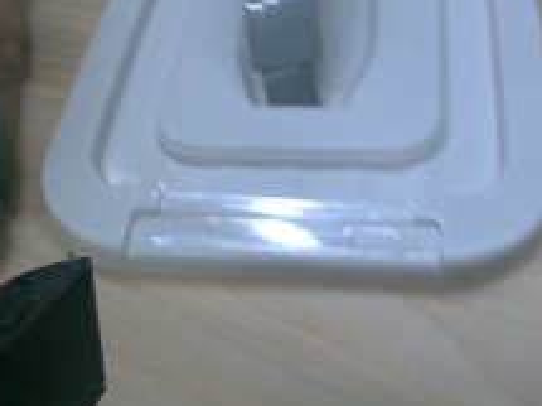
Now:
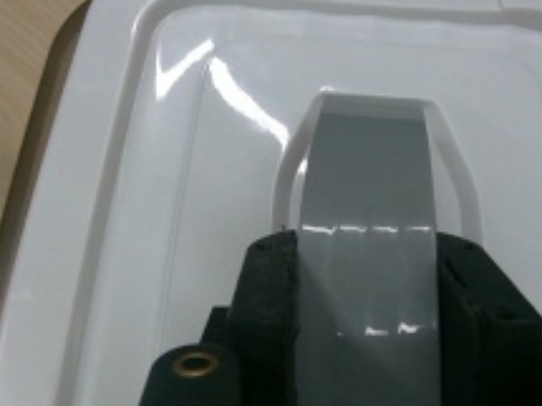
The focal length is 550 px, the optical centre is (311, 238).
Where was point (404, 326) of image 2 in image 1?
out of view
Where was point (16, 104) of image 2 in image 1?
out of view
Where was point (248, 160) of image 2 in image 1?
out of view
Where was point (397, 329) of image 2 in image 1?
out of view
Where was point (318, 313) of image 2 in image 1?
out of view
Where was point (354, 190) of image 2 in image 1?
out of view
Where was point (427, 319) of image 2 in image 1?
out of view
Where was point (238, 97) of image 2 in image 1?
out of view
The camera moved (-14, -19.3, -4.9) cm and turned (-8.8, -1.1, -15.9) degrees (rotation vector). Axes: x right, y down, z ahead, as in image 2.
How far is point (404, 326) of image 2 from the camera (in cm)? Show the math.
Same point in image 1: out of view, so can't triangulate
Estimated depth ≈ 8.6 cm
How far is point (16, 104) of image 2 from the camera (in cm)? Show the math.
Same point in image 1: out of view, so can't triangulate
Estimated depth ≈ 31.3 cm
